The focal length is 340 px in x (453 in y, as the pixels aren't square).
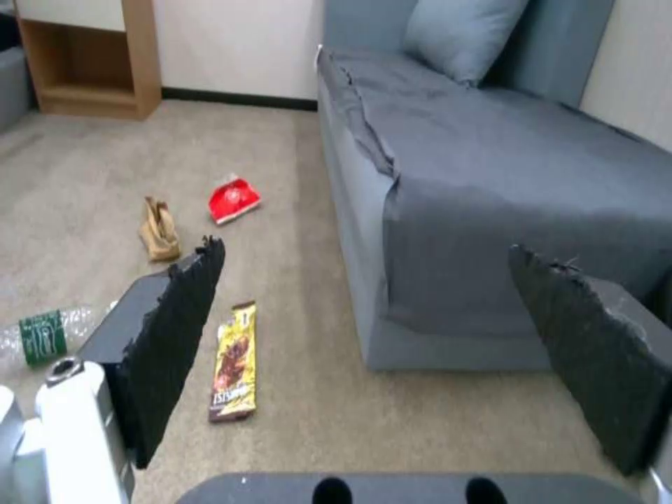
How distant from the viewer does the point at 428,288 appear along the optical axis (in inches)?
20.59

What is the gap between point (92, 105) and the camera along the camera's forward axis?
4.800 ft

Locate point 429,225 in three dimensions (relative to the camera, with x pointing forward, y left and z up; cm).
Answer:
(48.8, -13.3, 2.9)

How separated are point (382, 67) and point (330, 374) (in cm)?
84.6

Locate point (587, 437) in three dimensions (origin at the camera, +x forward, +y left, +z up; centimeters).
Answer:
(61.8, -46.0, -25.5)

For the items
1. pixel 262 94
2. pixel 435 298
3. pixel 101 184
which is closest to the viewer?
pixel 435 298

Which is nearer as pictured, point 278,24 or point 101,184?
point 101,184

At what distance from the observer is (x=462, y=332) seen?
571 millimetres

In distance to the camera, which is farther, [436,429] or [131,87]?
[131,87]

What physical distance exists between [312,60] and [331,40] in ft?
0.662

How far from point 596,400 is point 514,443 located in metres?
0.607

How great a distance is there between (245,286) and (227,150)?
71.3 centimetres

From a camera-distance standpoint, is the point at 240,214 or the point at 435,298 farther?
the point at 240,214

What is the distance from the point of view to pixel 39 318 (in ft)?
1.910

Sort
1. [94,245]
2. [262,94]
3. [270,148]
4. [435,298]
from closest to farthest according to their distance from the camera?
[435,298], [94,245], [270,148], [262,94]

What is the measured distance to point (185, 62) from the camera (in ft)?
5.697

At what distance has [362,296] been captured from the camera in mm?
662

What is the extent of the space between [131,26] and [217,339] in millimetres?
1271

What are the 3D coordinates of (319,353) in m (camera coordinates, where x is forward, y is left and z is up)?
(0.688, 0.035, -0.153)

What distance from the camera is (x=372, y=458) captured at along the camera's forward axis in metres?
0.548

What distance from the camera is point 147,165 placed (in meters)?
1.201

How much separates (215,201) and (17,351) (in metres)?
0.505

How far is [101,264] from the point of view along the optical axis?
80.6cm
